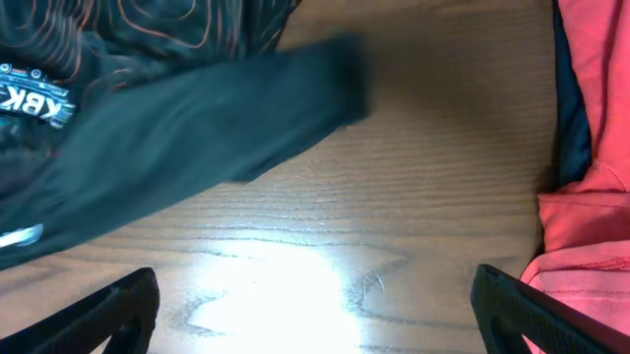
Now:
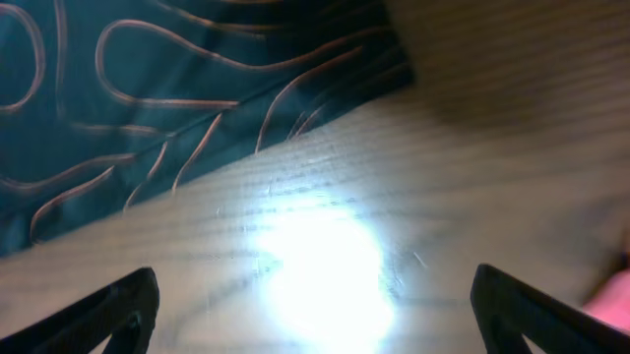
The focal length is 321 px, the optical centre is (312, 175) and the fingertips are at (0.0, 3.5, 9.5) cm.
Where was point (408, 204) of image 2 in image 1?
[369, 239]
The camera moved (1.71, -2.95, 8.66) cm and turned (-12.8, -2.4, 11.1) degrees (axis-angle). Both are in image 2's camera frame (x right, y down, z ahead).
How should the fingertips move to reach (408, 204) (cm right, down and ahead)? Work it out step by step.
Same point in image 1: (369, 239)
Lens distortion: small
With the camera's turn undone = (369, 239) rotated by (12.8, 2.4, -11.1) degrees = (386, 154)
Parallax in y = 154 − 204 = -50 px
Pixels from centre = 154 − 175 = -21 px
Depth = (focal length × move down − pixels from centre × move ahead) / parallax = (321 × (-2.95) − (-21) × 8.66) / (-50) = (-946.95 − (-181.86)) / (-50) = -765.09 / (-50) = 15.3 cm
Right of the camera = (x − centre x) × depth / focal length = (408 − 312) × 15.3 / 321 = 4.6 cm
Down from the camera = (y − centre y) × depth / focal length = (204 − 175) × 15.3 / 321 = 1.4 cm
From the fingertips = (right, down, depth) − fingertips = (4.6, 1.4, 15.3) − (0.0, 3.5, 9.5) = (4.6, -2.1, 5.8) cm
Between the fingers? no
